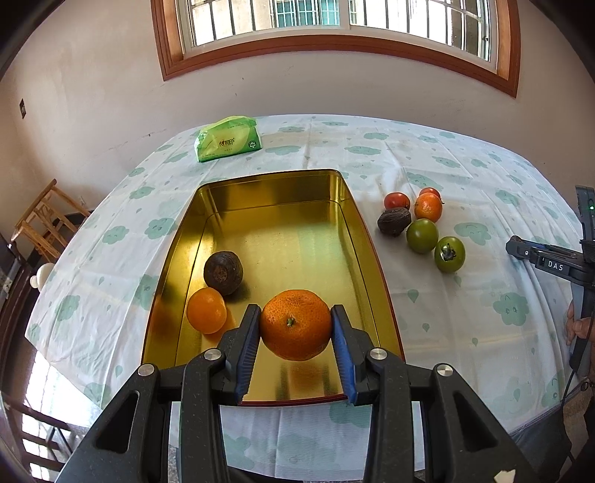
At which pixel can you see a gold tin tray, and how far away, in centimeters?
[283, 193], 28 centimeters

Please tell me the depth of the green tissue pack as seen from the camera. A rough figure will do. Answer in a sentence.
By my estimate, the green tissue pack is 41 centimeters from the camera.

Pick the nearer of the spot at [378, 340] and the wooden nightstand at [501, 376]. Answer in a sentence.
No wooden nightstand in view, so I can't say.

From the camera, how far is the spot at [423, 179]? A rough figure will do. Answer in a sentence.
The spot at [423, 179] sits 33 centimeters from the camera.

Distance of the spot at [161, 161] from camera < 88 centimeters? Reply YES or NO.
YES

